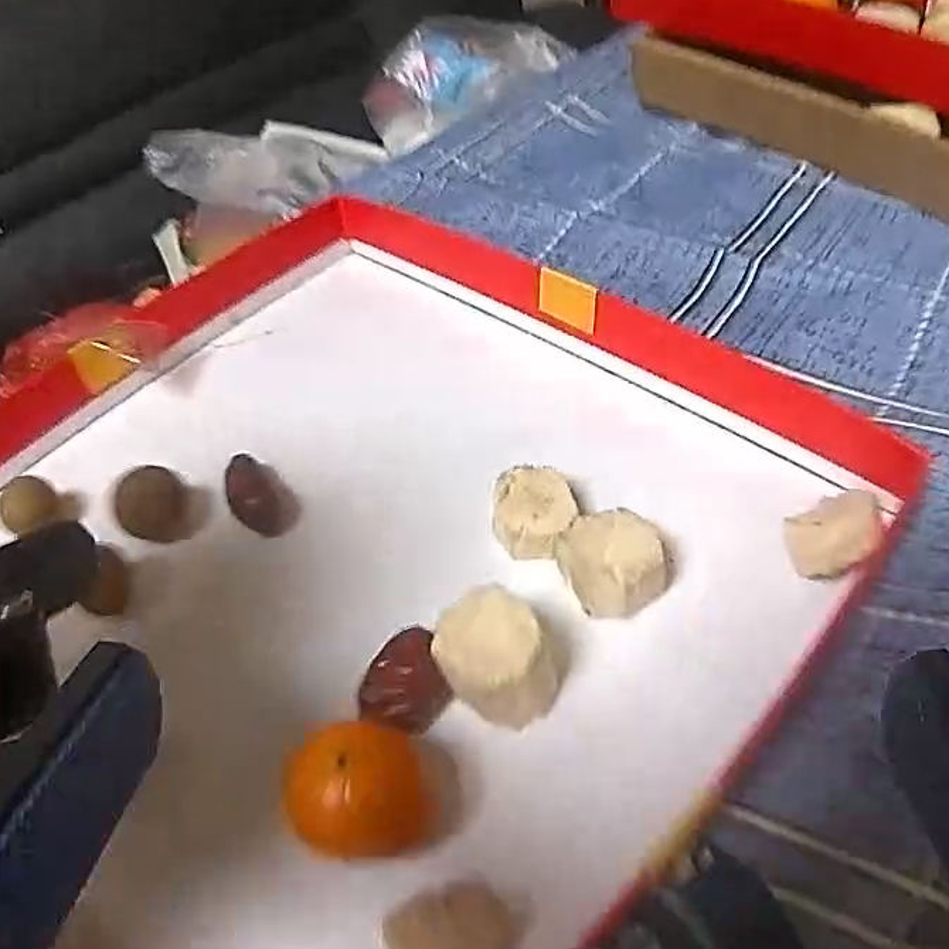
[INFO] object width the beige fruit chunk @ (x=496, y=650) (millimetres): 25
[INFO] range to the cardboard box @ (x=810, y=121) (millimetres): 386
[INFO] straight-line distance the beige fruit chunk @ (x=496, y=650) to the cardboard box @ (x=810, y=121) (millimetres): 310
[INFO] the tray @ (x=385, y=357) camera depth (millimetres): 319
